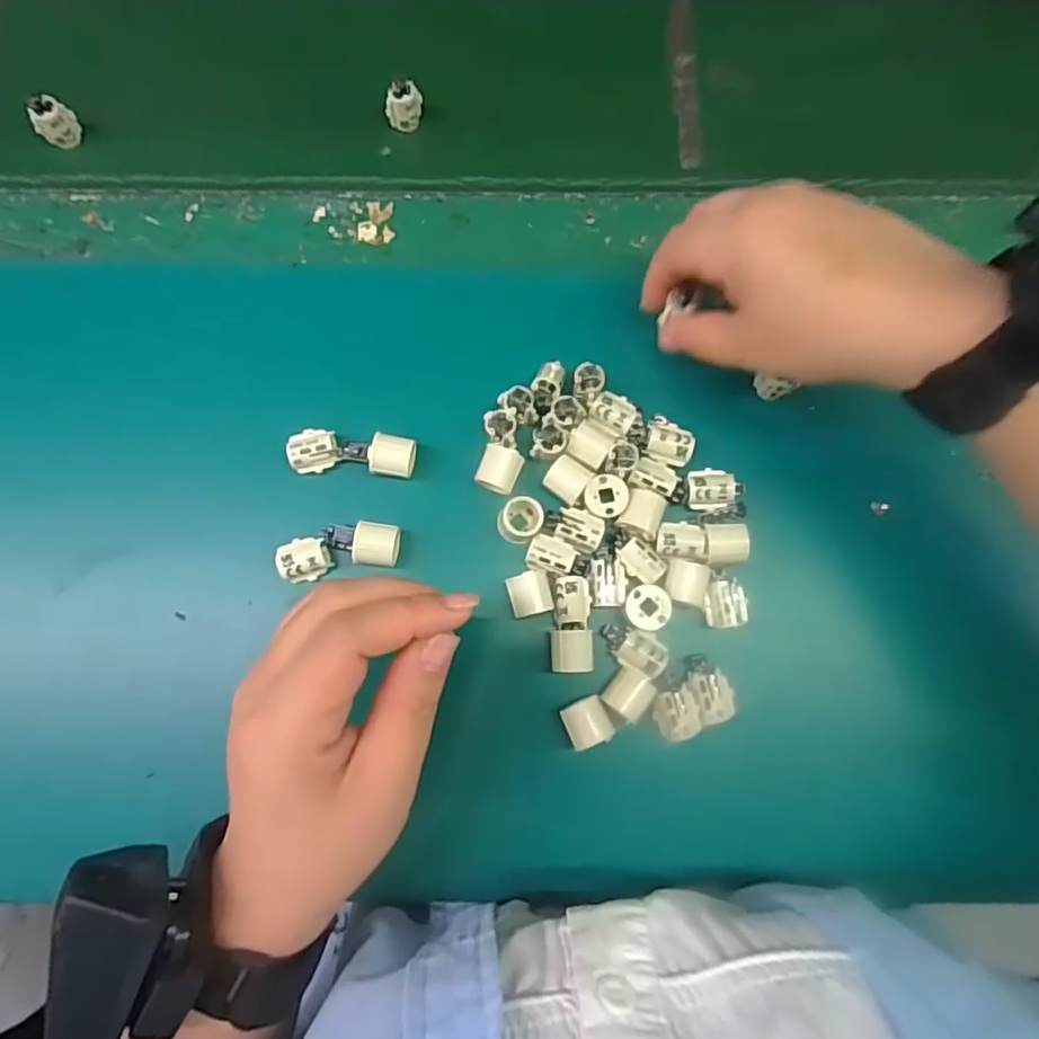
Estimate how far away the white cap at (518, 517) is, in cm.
31.3
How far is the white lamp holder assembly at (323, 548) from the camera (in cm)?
30.9
